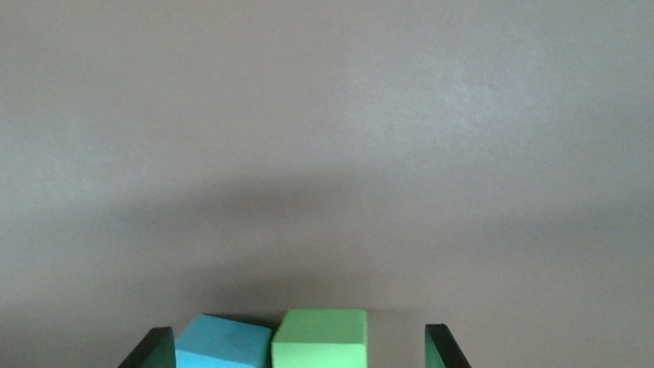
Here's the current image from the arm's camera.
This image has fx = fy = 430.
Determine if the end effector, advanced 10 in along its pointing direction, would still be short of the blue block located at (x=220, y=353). no
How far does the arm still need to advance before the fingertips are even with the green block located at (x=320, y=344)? 3.9 in forward.
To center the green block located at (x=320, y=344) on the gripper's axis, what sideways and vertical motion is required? Move the gripper 0.2 in right and 2.3 in down.
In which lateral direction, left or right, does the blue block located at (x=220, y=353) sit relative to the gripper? Looks like left.
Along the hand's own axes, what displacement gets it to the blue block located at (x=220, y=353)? In the end effector's own frame, reaching the blue block located at (x=220, y=353) takes a move of 2.4 in left, 2.8 in down and 4.4 in forward.
